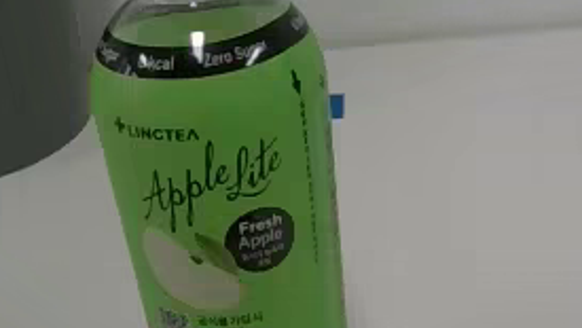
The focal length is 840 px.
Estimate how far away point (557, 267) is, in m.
0.382
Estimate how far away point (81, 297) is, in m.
0.395
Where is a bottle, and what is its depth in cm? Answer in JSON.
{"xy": [212, 119], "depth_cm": 19.3}
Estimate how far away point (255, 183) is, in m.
0.204
